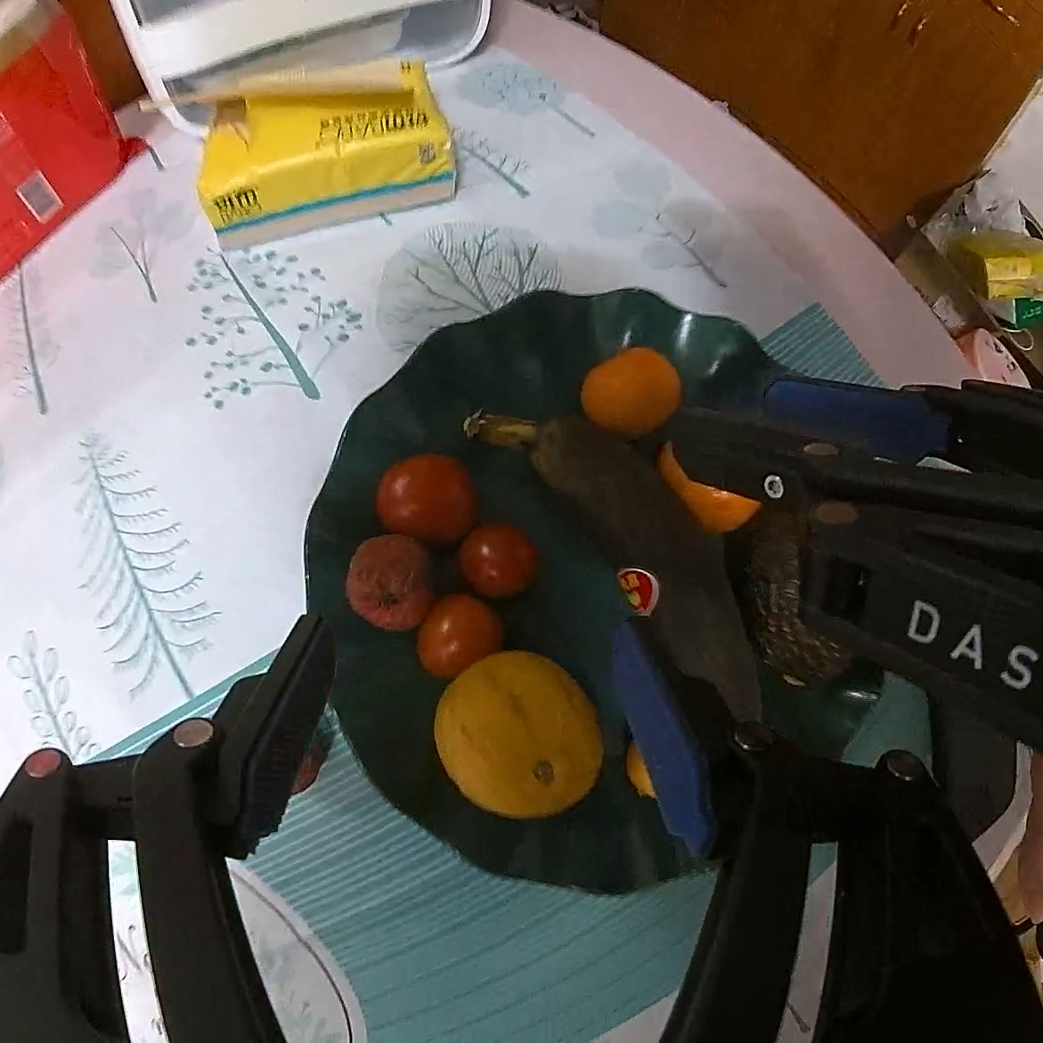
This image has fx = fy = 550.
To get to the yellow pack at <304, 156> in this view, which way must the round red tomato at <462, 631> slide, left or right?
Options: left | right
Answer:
left
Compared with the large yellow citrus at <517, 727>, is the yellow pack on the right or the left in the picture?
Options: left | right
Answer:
left
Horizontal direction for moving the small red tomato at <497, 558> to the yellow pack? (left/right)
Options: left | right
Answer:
left
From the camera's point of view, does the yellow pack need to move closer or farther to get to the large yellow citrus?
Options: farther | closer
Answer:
closer
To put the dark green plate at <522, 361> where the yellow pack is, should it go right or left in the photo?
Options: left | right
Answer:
left
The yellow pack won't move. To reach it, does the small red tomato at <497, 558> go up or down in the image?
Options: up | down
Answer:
up
